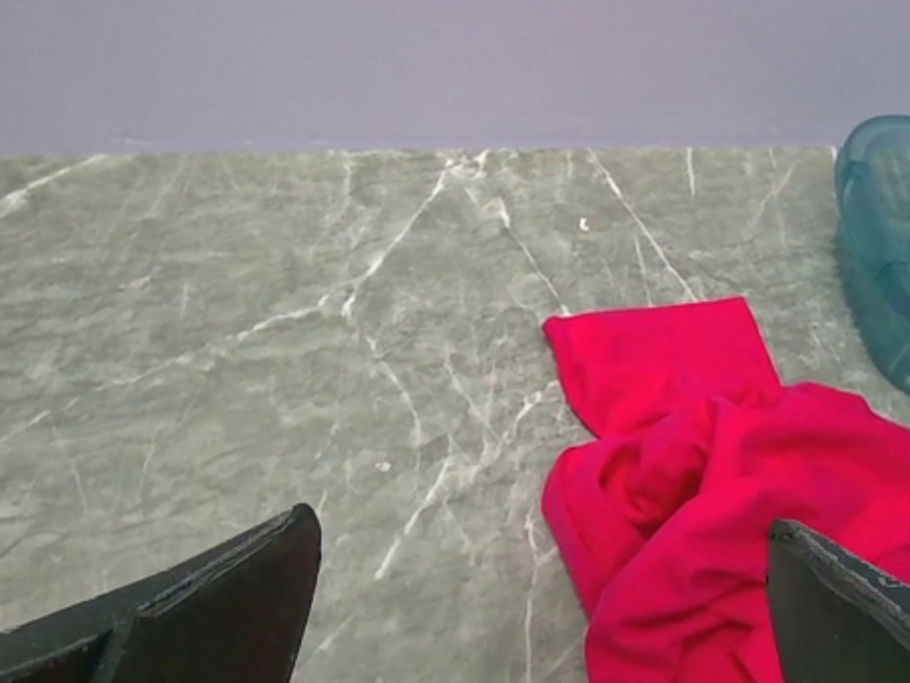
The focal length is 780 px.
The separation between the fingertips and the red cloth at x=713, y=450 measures 23.7 centimetres.
